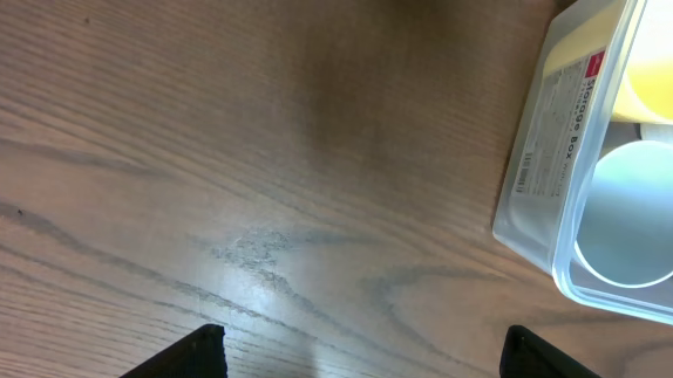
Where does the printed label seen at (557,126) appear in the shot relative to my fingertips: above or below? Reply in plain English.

The printed label seen at (557,126) appears above the fingertips in the shot.

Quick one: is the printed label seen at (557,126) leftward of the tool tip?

no

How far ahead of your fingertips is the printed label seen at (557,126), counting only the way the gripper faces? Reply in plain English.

Approx. 0.14 m.

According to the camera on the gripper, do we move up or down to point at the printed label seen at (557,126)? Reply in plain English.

Up, in the camera frame.

